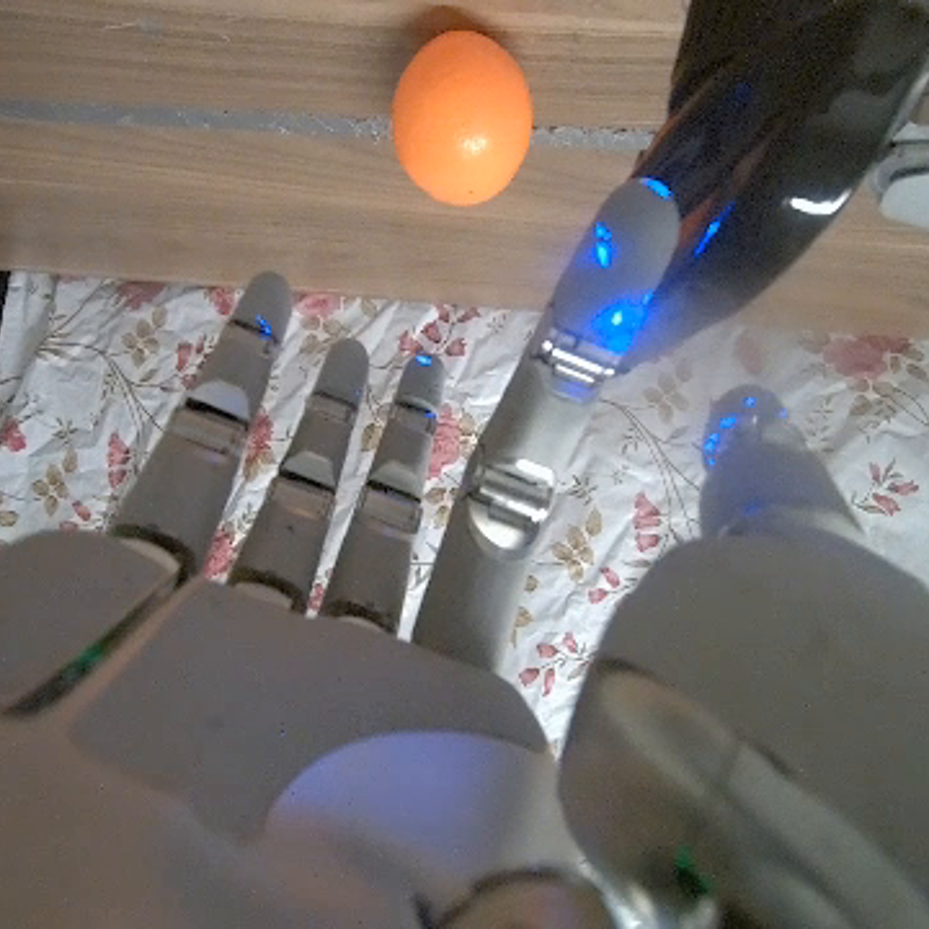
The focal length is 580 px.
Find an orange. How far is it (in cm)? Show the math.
Pixel: (463, 114)
Opposite edges: (393, 118), (530, 118)
Size in pixels = 530 - 393 = 137 px
Actual size: about 6.9 cm
Distance from the camera = focal length * actual size / size in pixels = 580 * 6.9 / 137 = 29.2 cm
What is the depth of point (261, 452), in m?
0.61
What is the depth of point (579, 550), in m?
0.58
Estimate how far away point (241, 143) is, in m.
0.40
